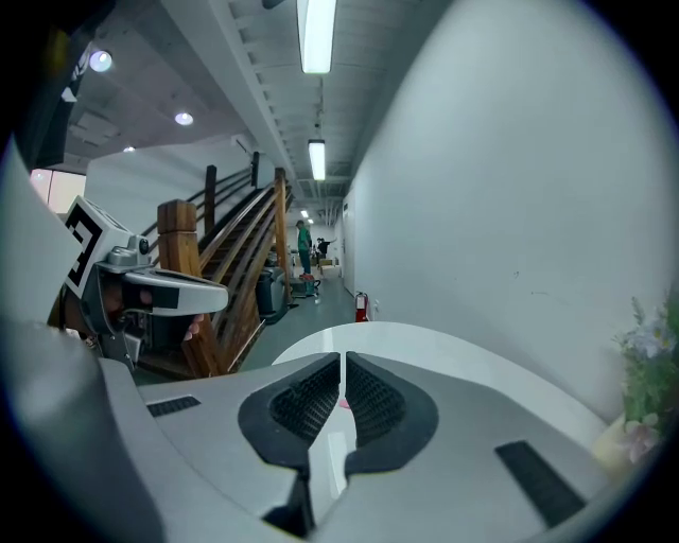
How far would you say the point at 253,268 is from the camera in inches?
69.36

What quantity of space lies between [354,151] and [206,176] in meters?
2.848

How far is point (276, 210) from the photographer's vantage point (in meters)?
2.427

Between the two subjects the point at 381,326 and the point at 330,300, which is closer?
the point at 381,326

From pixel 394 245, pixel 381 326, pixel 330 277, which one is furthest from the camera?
pixel 330 277

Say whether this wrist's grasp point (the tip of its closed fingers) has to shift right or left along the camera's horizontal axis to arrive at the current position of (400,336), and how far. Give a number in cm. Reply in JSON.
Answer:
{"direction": "right", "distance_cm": 18.5}

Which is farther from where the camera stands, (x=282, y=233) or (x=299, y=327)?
(x=282, y=233)

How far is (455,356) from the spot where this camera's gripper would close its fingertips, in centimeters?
42.5

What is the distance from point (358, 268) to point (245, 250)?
165.5cm

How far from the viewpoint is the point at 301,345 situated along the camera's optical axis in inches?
17.57

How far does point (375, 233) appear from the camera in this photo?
1639mm

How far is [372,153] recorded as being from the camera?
59.03 inches

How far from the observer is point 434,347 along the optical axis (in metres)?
0.406

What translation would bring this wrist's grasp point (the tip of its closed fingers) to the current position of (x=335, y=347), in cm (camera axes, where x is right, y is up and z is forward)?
(-1.9, -15.7, 33.5)

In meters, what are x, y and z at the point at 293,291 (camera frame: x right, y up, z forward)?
(-1.057, -0.338, 3.219)

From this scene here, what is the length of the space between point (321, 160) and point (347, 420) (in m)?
2.731

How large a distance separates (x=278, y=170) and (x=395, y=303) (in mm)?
2851

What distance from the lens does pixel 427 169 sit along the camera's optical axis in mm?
677

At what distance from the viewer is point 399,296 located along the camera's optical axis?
1.115m

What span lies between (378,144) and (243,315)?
2.186 metres

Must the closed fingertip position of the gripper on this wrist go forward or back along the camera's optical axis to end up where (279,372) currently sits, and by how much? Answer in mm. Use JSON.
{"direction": "back", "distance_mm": 37}

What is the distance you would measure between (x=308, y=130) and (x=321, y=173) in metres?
0.798

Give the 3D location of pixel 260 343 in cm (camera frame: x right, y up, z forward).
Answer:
(-97.7, -79.4, 166.2)

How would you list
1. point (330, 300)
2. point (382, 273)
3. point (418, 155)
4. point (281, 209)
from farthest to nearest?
point (330, 300) → point (281, 209) → point (382, 273) → point (418, 155)

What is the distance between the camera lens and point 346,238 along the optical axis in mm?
3431

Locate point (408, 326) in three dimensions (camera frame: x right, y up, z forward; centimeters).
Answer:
(22.9, -18.3, 53.7)

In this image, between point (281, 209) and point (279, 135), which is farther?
point (281, 209)
